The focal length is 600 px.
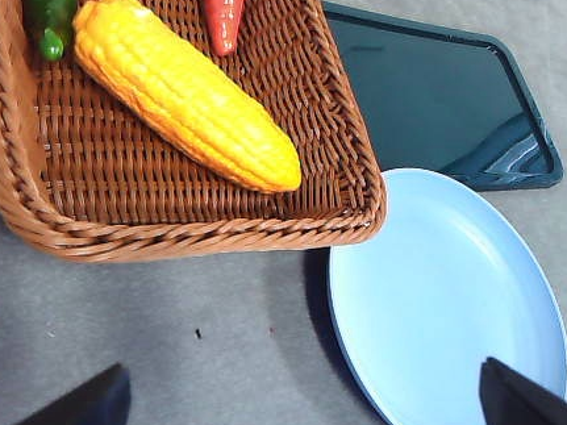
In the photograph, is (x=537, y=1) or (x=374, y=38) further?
(x=537, y=1)

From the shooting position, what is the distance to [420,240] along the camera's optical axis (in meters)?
0.42

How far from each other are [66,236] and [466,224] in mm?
306

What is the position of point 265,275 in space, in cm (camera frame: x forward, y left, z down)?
(34.7, 1.1, 3.7)

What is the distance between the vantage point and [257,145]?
0.32 meters

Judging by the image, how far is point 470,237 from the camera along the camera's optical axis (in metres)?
0.45

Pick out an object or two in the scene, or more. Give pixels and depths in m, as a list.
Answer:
- corn [186, 92]: 0.307 m
- plate [449, 313]: 0.405 m
- basket [9, 141]: 0.238 m
- counter [207, 392]: 0.299 m

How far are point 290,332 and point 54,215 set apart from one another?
15.4cm

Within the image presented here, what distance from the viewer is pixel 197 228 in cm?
26.3

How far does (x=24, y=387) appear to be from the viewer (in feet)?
0.86

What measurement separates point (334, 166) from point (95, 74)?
13.7 cm

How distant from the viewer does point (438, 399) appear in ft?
1.21

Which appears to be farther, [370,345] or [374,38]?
[374,38]

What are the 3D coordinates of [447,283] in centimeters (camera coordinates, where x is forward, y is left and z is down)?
(41.8, -11.7, 5.0)

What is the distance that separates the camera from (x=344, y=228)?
1.010ft

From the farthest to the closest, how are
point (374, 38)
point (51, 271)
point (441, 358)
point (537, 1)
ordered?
point (537, 1)
point (374, 38)
point (441, 358)
point (51, 271)

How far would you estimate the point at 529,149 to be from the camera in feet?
1.80

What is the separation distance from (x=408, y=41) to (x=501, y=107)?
113 millimetres
